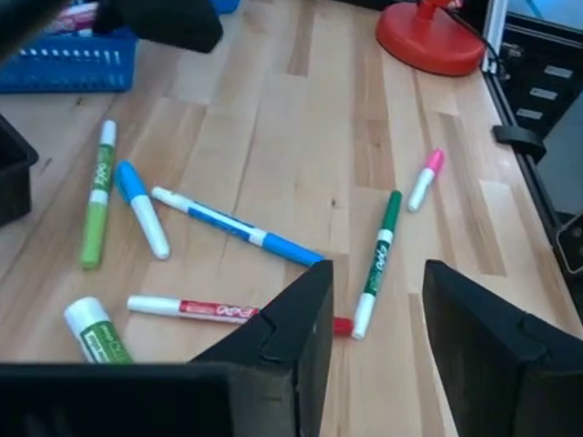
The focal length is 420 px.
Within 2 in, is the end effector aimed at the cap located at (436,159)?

No.

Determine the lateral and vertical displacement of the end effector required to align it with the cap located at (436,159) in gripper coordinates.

Right 3.0 in, then down 1.4 in.

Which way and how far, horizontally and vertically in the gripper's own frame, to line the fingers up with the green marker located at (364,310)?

Right 0.1 in, then down 4.0 in.

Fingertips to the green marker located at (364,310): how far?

About 6.8 in.

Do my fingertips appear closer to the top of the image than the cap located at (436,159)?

No.

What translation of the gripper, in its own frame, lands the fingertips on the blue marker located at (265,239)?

Left 2.6 in, then down 2.5 in, then forward 6.7 in.

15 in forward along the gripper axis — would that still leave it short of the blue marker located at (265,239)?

No.

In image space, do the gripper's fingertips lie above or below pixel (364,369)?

Above.

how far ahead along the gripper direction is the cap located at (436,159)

About 11.5 in.

